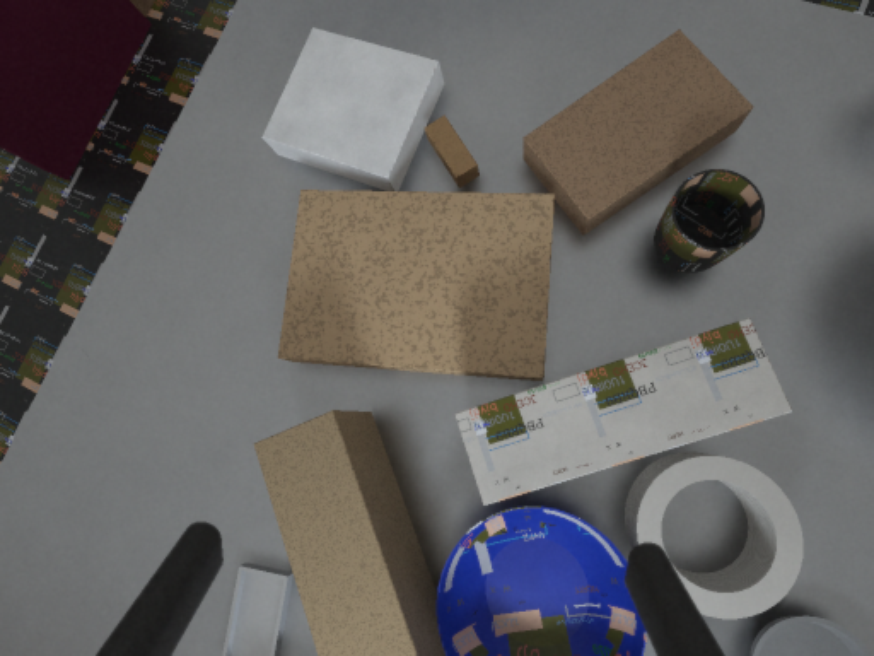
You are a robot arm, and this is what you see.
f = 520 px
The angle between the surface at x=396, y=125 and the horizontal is 0°.
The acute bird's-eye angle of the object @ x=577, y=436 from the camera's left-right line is 18°.
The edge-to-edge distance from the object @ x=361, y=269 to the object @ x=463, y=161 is 18 mm.
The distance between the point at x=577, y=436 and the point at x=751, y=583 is 162 mm.
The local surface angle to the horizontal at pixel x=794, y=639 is 0°.
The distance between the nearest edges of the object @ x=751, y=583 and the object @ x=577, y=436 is 15 mm.
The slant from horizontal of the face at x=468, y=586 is 48°.
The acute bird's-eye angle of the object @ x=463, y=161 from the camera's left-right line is 60°.
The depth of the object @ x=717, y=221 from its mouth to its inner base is 58 mm.
